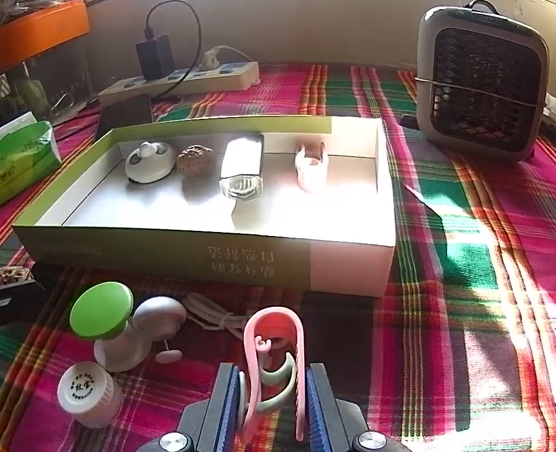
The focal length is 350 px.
What's the distance to point <471, 420> from the camera position, in centimetres?
Answer:
11.4
Does point <108, 134> appear deeper in the image than point <130, 350>? True or false?
Answer:
True.
Quick one: depth of point <483, 275>, in centimetres?
Answer:
17.5
which of point <0, 314> and point <63, 263> does the camera see from farther away
Answer:
point <63, 263>
